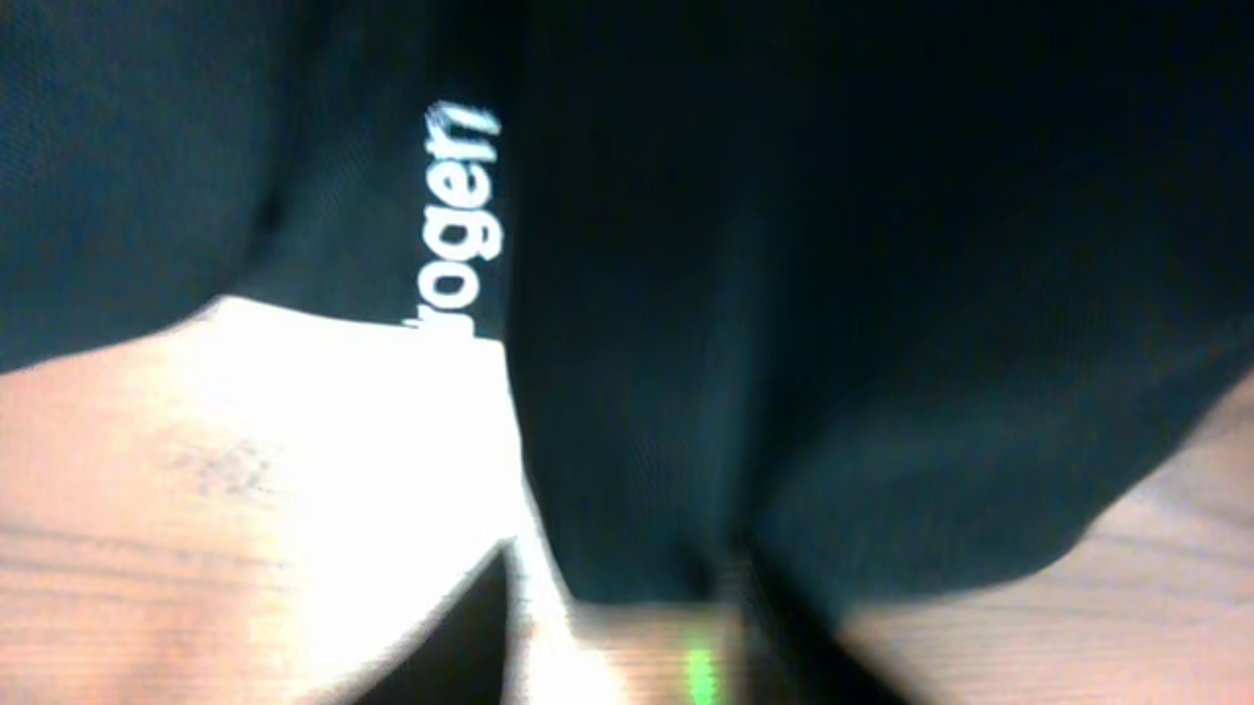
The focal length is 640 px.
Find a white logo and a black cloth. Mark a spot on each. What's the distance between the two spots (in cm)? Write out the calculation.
White logo: pixel (459, 183), depth ≈ 9.8 cm
Black cloth: pixel (868, 275), depth ≈ 11.8 cm
Gap across the image ≈ 7.2 cm
Depth gap = 11.8 - 9.8 = 2.0 cm
Straight-line distance = √(gap across the image² + depth gap²) = √(7.2² + 2.0²) = 7.5 cm
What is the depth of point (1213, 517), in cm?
18.2
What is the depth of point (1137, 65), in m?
0.098
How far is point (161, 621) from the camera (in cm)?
17.7
